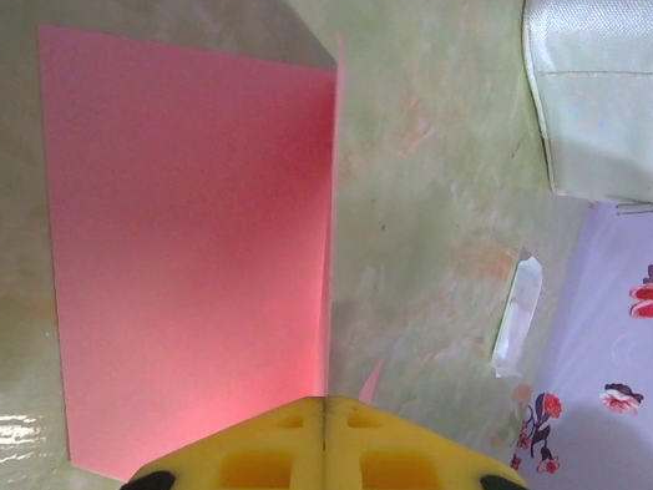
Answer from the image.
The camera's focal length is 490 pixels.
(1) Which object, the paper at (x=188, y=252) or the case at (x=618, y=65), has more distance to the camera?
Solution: case
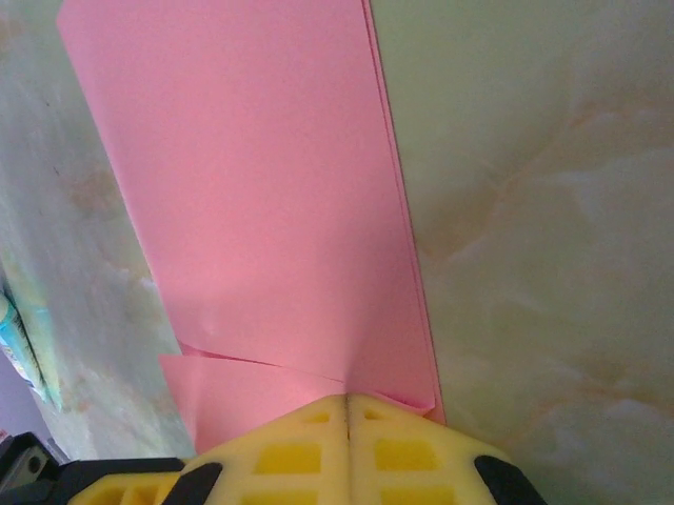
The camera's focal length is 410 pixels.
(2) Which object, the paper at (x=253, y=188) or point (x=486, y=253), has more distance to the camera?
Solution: paper at (x=253, y=188)
